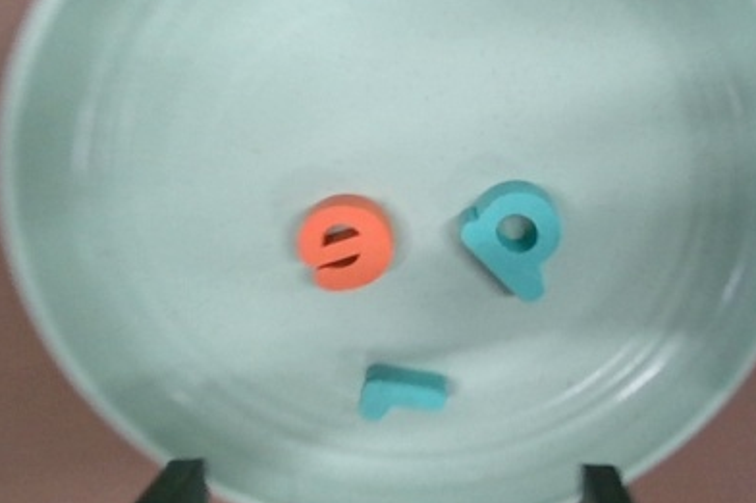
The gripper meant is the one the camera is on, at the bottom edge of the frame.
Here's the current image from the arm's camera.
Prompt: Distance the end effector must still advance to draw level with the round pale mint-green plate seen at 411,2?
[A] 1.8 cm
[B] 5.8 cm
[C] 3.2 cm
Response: [C]

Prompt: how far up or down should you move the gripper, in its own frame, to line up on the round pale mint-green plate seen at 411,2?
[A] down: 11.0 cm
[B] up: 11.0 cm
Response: [B]

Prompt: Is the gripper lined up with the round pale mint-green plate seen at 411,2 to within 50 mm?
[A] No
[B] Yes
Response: [A]

